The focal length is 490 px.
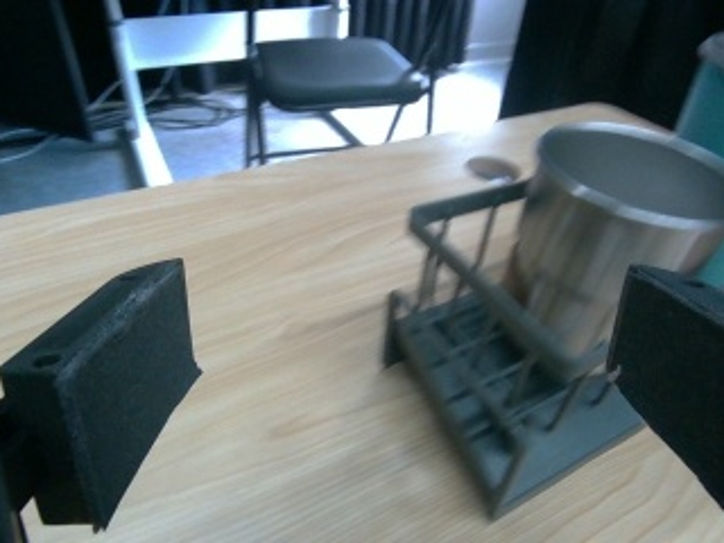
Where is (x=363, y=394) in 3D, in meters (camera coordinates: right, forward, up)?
(0.000, 0.255, -0.064)

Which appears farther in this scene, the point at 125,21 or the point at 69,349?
the point at 125,21

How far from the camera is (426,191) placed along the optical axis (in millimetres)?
417

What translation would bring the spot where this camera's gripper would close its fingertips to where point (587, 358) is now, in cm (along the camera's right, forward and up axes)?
(6.0, 3.6, -1.9)

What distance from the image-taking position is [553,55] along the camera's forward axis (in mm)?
1411

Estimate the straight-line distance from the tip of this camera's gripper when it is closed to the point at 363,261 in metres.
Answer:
0.23

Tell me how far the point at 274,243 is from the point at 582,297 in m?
0.22

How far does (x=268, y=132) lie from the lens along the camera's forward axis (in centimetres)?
181.5

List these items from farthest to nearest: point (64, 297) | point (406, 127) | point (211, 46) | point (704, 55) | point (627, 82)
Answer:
point (406, 127) > point (211, 46) > point (627, 82) > point (64, 297) > point (704, 55)

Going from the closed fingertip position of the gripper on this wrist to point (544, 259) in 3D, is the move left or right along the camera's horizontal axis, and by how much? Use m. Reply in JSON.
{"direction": "right", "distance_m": 0.062}

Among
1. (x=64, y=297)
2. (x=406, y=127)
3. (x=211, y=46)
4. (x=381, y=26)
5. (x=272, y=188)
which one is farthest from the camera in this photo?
(x=381, y=26)

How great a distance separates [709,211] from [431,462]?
15.8 cm

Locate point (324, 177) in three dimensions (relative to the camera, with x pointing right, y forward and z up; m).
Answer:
(-0.032, 0.423, 0.081)

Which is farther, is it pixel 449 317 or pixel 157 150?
pixel 157 150

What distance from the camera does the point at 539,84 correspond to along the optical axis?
147.4 cm

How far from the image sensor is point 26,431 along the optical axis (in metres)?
0.06

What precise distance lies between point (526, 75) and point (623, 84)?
0.31 metres

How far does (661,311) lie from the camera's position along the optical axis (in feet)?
0.27

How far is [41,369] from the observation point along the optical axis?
0.198ft

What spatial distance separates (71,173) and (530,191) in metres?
1.72

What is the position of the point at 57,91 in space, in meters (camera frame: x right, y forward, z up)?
(-0.868, 1.379, 0.513)

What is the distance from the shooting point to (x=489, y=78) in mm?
2490

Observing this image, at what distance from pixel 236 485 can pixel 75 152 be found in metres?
1.78

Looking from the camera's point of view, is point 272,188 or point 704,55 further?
point 272,188

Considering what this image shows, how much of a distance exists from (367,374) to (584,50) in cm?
147.2

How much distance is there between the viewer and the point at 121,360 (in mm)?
72

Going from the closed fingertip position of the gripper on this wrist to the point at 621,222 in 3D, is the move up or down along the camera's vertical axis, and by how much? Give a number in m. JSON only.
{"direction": "up", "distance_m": 0.024}
